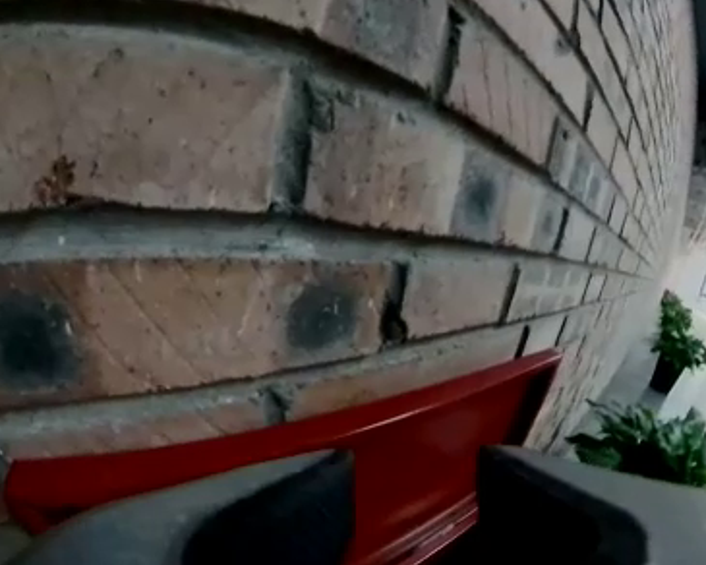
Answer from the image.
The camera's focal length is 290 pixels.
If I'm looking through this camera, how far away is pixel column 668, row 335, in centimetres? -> Depth: 144.7cm.
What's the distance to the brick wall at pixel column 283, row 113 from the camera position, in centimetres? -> Looks like 9.4cm.
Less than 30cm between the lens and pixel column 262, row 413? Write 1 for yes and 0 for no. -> 1
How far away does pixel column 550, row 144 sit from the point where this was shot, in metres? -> Depth: 0.178m.
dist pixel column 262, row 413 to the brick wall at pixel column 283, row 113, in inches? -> approx 4.7in
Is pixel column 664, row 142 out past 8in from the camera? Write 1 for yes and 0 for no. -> 1
